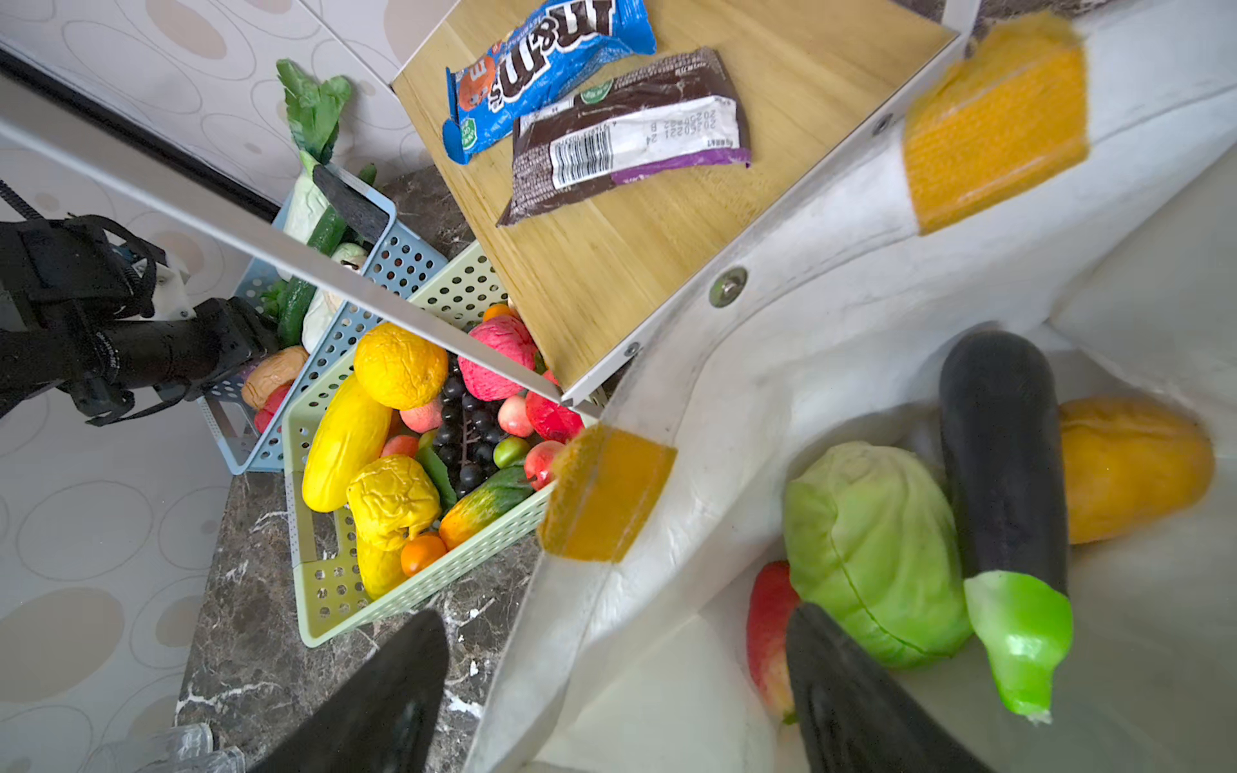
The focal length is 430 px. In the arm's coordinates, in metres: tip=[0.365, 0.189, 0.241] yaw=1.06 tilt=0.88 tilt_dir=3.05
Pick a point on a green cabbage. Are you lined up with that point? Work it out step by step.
Green cabbage: at (870, 516)
Going straight down, the gripper lands at: (757, 563)
Offset right in the picture ~ 0.063 m
Offset up in the picture ~ 0.025 m
Picture right, in the arm's axes = (cos(yaw), sin(yaw)) = (cos(1.06), sin(1.06)) = (0.489, 0.872)
Picture up, in the arm's axes = (-sin(yaw), cos(yaw)) = (-0.872, 0.489)
Move = offset right * picture right + offset up * picture up = 0.063 * (0.489, 0.872) + 0.025 * (-0.872, 0.489) = (0.009, 0.067) m
Target = tip + move = (0.365, 0.189) + (0.009, 0.067) = (0.374, 0.256) m
Distance to move = sqrt(0.009**2 + 0.067**2) = 0.068 m
Lined up (within 0.02 m)? 0.068 >= 0.02, so no
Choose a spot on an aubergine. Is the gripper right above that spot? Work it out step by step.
Aubergine: at (998, 395)
Going straight down, the gripper lands at: (757, 563)
Offset right in the picture ~ 0.119 m
Offset up in the picture ~ 0.071 m
Picture right, in the arm's axes = (cos(yaw), sin(yaw)) = (cos(1.06), sin(1.06)) = (0.489, 0.872)
Picture up, in the arm's axes = (-sin(yaw), cos(yaw)) = (-0.872, 0.489)
Move = offset right * picture right + offset up * picture up = 0.119 * (0.489, 0.872) + 0.071 * (-0.872, 0.489) = (-0.004, 0.138) m
Target = tip + move = (0.365, 0.189) + (-0.004, 0.138) = (0.361, 0.327) m
Distance to move = sqrt((-0.004)**2 + 0.138**2) = 0.138 m
Lined up (within 0.02 m)? 0.138 >= 0.02, so no
